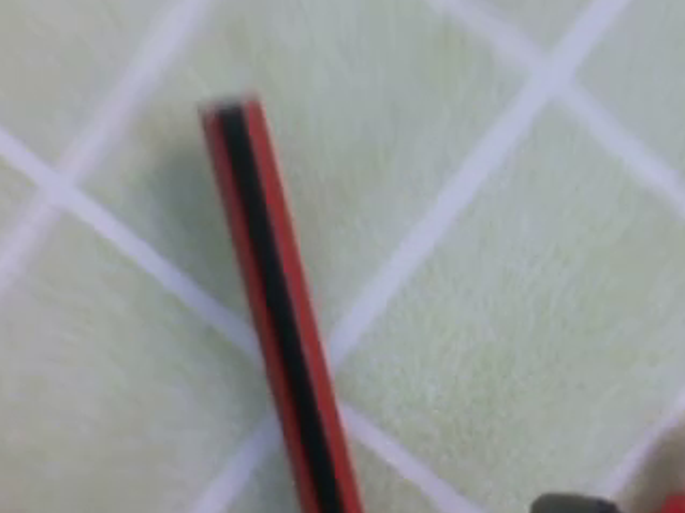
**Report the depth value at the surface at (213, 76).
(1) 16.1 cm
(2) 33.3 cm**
1

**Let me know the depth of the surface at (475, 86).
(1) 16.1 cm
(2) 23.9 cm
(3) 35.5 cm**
1

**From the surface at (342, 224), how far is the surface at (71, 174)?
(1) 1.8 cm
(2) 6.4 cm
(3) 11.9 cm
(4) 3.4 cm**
4

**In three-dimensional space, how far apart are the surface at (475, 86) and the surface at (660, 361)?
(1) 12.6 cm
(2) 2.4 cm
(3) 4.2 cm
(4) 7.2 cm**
3

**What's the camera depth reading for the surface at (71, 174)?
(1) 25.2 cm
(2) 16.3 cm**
2

